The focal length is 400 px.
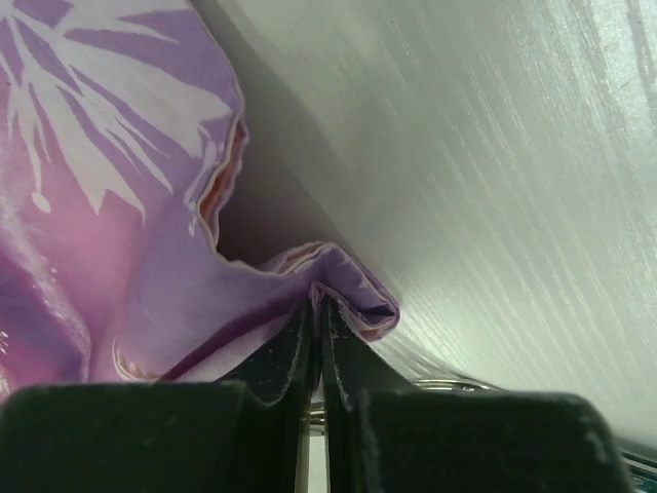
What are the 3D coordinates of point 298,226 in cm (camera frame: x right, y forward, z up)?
(-1.0, 13.7, 0.8)

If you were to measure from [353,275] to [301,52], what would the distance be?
0.233ft

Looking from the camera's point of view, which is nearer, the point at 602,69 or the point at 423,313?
the point at 602,69

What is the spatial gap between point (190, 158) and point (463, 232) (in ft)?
0.281

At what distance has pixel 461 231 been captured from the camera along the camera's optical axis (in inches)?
4.76

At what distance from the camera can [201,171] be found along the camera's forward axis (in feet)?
0.400

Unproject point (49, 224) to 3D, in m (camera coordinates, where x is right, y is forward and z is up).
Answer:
(-0.118, 0.168, 0.011)

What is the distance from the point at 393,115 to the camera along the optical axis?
4.09 inches

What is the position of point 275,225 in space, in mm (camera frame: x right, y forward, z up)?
(-18, 140, 8)

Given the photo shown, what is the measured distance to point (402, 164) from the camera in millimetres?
112

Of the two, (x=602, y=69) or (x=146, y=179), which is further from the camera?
(x=146, y=179)

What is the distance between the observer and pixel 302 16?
0.311 feet

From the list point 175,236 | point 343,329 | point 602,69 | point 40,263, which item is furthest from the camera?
point 40,263

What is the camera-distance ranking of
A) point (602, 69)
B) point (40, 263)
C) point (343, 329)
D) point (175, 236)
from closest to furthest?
point (602, 69) < point (343, 329) < point (175, 236) < point (40, 263)

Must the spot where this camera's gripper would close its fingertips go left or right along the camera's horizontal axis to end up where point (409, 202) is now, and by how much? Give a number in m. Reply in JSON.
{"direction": "right", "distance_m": 0.028}

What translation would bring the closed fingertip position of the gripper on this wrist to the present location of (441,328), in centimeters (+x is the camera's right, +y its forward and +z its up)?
(4.6, 0.1, -0.9)

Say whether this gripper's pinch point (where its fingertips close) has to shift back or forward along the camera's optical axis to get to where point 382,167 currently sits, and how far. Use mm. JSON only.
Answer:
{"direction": "back", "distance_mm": 35}

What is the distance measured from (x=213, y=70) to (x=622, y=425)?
0.642 ft

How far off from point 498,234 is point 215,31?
0.096 meters

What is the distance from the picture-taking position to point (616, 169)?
0.097 metres

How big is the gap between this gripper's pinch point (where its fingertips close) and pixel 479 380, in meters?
0.075

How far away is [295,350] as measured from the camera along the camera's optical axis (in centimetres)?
9.4

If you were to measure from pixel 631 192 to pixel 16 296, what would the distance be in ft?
0.852

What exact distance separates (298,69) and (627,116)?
0.078 metres

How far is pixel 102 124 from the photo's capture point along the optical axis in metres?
0.127

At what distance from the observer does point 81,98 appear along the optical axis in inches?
4.84

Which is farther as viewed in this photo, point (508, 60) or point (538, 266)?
point (538, 266)
